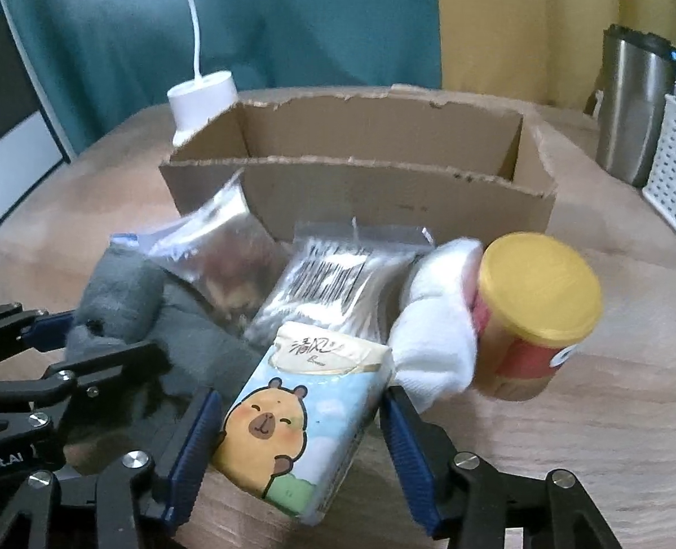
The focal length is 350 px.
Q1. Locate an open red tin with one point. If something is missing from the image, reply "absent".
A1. absent

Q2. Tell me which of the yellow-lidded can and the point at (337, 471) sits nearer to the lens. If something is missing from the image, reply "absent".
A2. the point at (337, 471)

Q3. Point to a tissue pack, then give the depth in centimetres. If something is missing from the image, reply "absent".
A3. (305, 423), 10 centimetres

